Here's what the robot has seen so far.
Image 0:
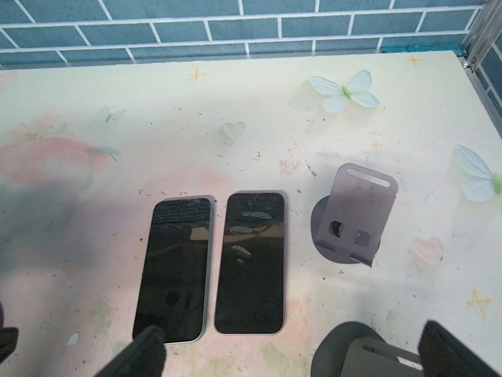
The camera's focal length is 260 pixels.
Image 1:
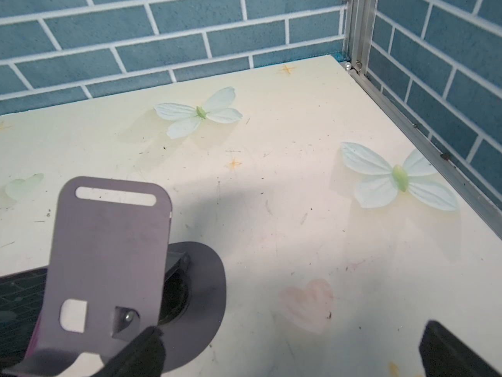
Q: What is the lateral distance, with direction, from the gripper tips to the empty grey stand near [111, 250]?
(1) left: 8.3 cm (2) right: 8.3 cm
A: (1) left: 8.3 cm
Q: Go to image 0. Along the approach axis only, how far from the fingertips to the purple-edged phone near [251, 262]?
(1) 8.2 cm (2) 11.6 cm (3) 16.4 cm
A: (3) 16.4 cm
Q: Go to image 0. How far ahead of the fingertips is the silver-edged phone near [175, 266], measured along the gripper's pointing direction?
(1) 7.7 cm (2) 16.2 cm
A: (2) 16.2 cm
